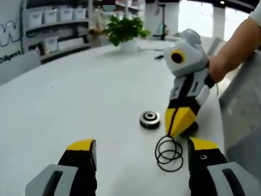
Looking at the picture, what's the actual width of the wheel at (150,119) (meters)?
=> 0.040 meters.
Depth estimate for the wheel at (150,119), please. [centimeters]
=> 23.0 centimeters.
